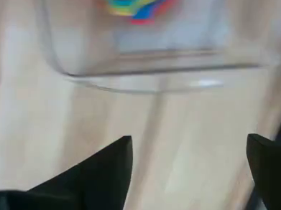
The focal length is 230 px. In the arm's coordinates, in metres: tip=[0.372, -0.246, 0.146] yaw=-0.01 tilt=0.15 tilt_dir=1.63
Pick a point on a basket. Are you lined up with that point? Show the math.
Basket: at (152, 66)
Where the gripper would land: (179, 94)
Error right in the picture ≈ -0.030 m
Error up in the picture ≈ 0.031 m
Picture right, in the arm's axes = (cos(yaw), sin(yaw)) = (cos(-0.01), sin(-0.01)) = (1.000, -0.010)
Picture up, in the arm's axes = (-sin(yaw), cos(yaw)) = (0.010, 1.000)
Move = error right × picture right + error up × picture up = -0.030 × (1.000, -0.010) + 0.031 × (0.010, 1.000) = (-0.030, 0.031) m
Target = tip + move = (0.372, -0.246) + (-0.030, 0.031) = (0.342, -0.215) m
Length of the move = √((-0.030)² + 0.031²) = 0.043 m
Lined up (within 0.02 m)? 0.043 ≥ 0.02, so no
